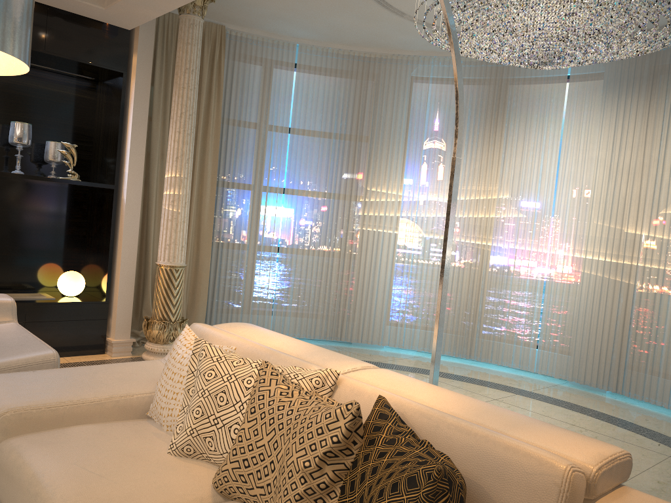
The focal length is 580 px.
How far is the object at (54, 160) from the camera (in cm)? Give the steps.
Opposite edges: (55, 141), (51, 177)
True span ≈ 29.9 cm
Apparent span = √((55 − 51)² + (177 − 141)²) = 36 px
Distance = focal length × true span ÷ apparent span = 580 × 29.9 ÷ 36 = 481.7 cm
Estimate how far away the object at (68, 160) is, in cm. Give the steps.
Opposite edges: (67, 142), (70, 179)
True span ≈ 29.9 cm
Apparent span = √((70 − 67)² + (179 − 142)²) = 37 px
Distance = focal length × true span ÷ apparent span = 580 × 29.9 ÷ 37 = 468.7 cm
